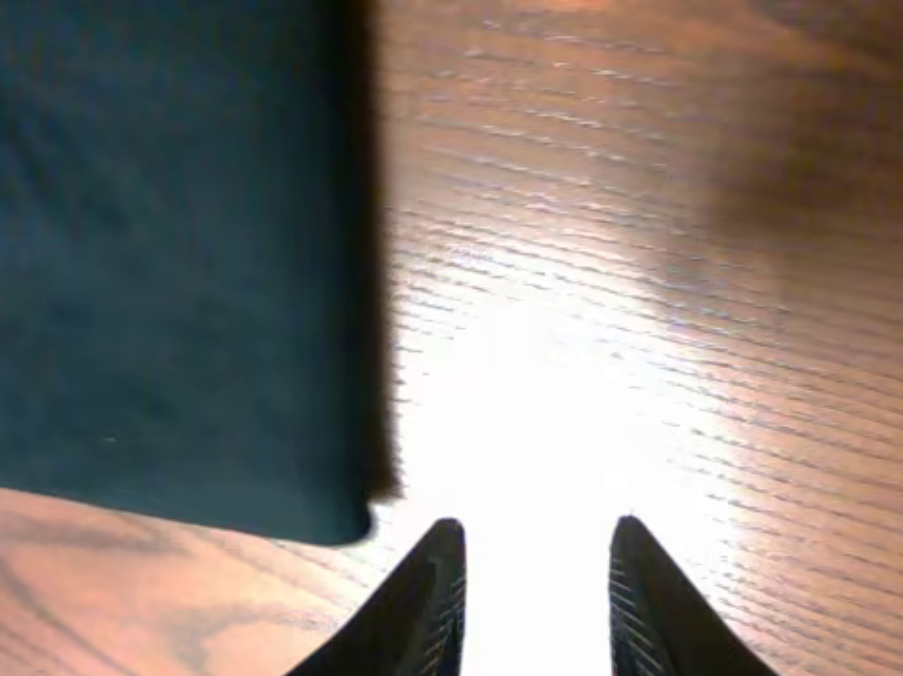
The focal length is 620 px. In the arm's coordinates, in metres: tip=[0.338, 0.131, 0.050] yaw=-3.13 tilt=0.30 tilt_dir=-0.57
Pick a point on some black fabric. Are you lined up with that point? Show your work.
Black fabric: pixel (157, 315)
Going straight down, the gripper lands at: (603, 418)
Gap right in the image ≈ -0.130 m
Gap up in the image ≈ 0.020 m
Image right, in the arm's axes = (cos(yaw), sin(yaw)) = (cos(-3.13), sin(-3.13)) = (-1.000, -0.012)
Image up, in the arm's axes = (-sin(yaw), cos(yaw)) = (0.012, -1.000)
Move = gap right × image right + gap up × image up = -0.130 × (-1.000, -0.012) + 0.020 × (0.012, -1.000) = (0.130, -0.018) m
Target = tip + move = (0.338, 0.131) + (0.130, -0.018) = (0.468, 0.113) m
Length of the move = √(0.130² + (-0.018)²) = 0.131 m
Lined up (within 0.02 m)? 0.131 ≥ 0.02, so no
